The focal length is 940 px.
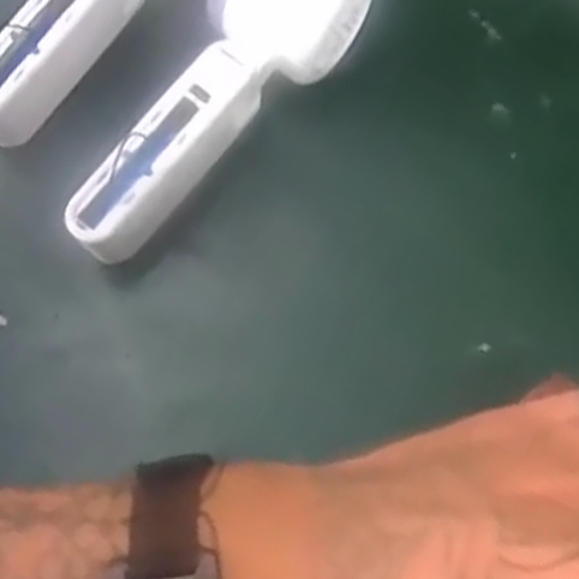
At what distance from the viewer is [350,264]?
407mm

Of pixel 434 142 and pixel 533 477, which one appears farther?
pixel 434 142

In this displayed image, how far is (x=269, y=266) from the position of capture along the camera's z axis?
0.407m

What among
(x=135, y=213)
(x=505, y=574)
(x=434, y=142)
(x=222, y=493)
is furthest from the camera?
(x=434, y=142)

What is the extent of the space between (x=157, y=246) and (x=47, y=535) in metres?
0.145

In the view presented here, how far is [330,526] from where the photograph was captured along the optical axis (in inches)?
11.62

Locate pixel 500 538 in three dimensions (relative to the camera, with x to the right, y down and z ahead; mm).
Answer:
(63, 74, 280)

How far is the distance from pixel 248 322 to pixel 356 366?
50 mm

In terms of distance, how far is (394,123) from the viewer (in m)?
0.421

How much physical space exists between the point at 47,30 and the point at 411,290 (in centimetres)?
18.8

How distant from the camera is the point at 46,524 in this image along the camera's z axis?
0.301 metres

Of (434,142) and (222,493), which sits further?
(434,142)

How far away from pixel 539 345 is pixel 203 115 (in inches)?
6.63

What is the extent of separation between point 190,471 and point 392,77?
0.686 feet

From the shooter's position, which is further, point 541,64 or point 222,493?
point 541,64

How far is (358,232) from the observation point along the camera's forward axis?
0.409 metres

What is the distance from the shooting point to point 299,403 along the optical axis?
395mm

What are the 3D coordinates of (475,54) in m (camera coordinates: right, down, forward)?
(0.086, -0.109, 0.431)

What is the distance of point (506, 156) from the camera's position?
420 mm

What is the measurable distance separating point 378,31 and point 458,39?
0.123 ft

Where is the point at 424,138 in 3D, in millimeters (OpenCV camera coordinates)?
(61, -68, 420)

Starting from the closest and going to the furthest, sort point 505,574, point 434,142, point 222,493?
point 505,574, point 222,493, point 434,142

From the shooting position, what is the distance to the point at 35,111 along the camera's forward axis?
404 millimetres
